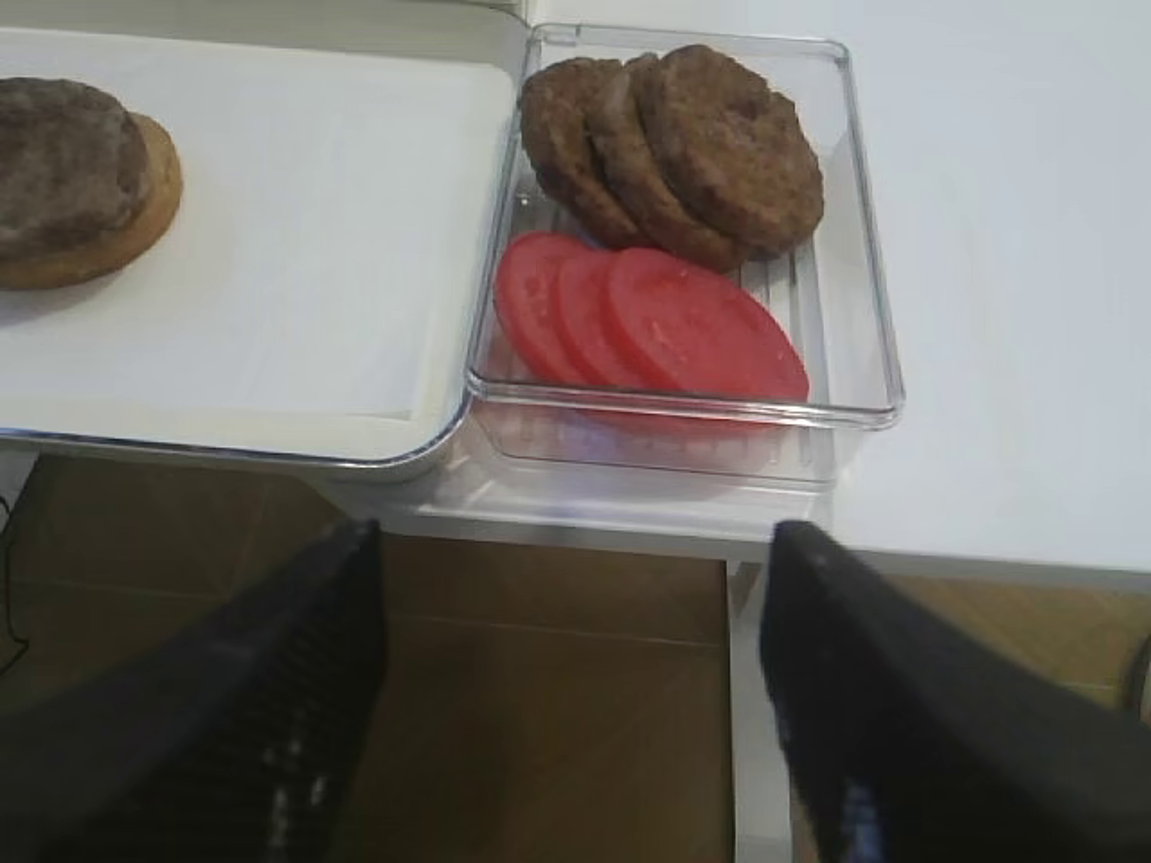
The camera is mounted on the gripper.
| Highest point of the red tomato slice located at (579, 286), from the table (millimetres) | 46 |
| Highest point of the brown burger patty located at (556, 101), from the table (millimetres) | 57 |
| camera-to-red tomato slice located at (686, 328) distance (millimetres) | 302 |
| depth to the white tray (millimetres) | 346 |
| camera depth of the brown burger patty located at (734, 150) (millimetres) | 333 |
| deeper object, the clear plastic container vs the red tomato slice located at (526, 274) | clear plastic container |
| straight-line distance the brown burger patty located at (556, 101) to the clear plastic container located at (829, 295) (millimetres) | 132 |
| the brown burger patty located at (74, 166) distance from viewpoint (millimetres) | 328 |
